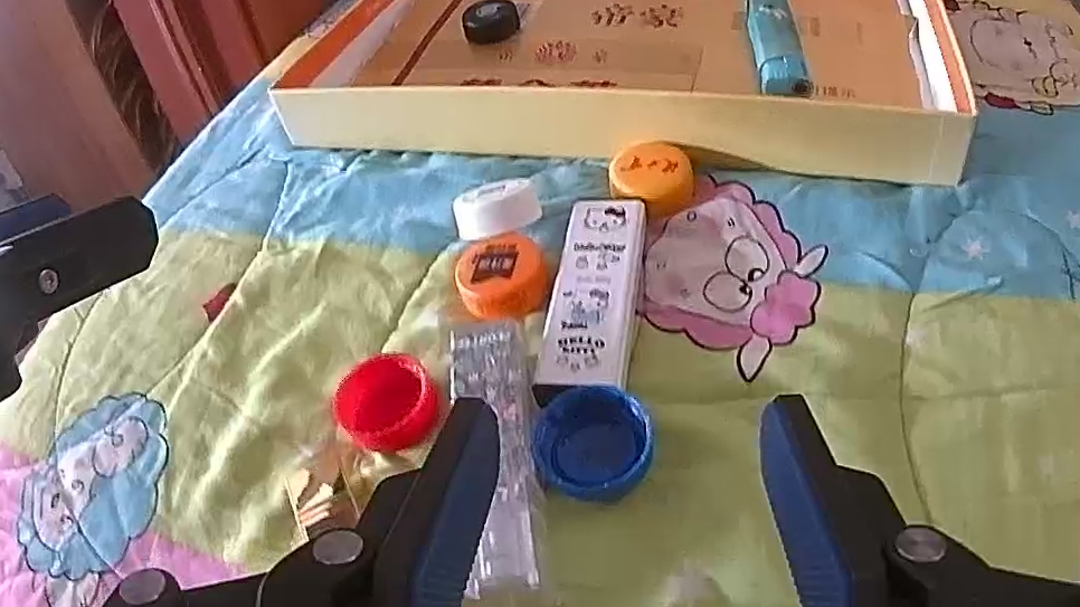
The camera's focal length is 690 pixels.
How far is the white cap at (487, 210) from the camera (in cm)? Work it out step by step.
True size: about 3.1 cm
Endpoints: (454, 216), (540, 202)
Size in the image = sqrt((540 - 454)^2 + (216 - 202)^2) = 87 px
Depth = focal length * true size / size in the image = 690 * 3.1 / 87 = 24.6 cm
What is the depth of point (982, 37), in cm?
32.5
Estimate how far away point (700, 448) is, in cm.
17.8
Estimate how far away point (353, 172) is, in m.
0.276
